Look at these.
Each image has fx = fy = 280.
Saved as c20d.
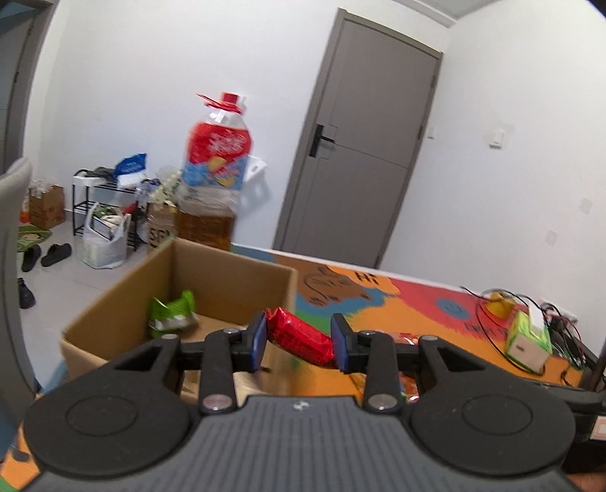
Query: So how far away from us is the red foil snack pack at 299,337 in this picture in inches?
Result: roughly 5.6 in
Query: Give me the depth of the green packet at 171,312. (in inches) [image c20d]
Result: roughly 10.7 in
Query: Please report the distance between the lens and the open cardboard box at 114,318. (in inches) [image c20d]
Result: roughly 7.8 in
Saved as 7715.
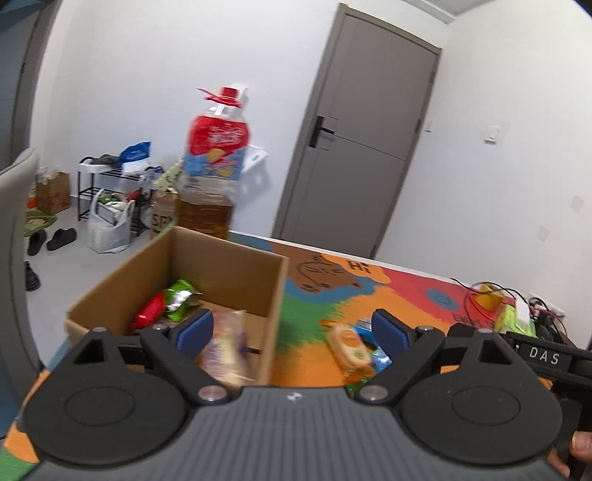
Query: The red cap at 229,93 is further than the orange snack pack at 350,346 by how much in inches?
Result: roughly 3.4 in
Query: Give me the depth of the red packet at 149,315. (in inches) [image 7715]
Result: roughly 10.2 in
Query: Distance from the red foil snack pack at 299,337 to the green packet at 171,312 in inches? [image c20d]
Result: roughly 7.4 in
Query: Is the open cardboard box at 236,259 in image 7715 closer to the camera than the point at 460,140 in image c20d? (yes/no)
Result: yes
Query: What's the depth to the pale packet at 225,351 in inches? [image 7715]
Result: roughly 8.7 in
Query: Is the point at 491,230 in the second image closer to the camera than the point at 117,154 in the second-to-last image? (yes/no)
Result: yes
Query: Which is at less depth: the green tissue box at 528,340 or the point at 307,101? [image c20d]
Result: the green tissue box at 528,340
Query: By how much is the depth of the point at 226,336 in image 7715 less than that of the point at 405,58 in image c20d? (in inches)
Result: 52.9 in
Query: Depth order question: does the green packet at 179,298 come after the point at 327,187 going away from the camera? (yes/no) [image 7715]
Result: no
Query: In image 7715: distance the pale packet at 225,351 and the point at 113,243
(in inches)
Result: roughly 66.9 in
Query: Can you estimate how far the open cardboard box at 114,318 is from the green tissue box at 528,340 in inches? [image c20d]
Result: roughly 24.8 in
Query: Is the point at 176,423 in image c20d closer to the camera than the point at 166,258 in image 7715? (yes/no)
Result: yes
